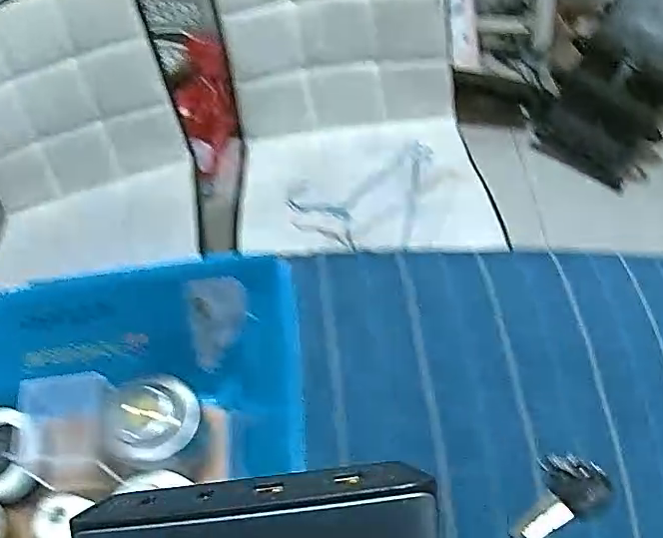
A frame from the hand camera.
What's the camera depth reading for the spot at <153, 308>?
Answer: About 40.8 centimeters
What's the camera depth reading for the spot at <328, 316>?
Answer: About 49.3 centimeters
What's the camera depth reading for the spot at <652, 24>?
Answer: About 149.2 centimeters
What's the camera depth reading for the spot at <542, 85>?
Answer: About 185.6 centimeters
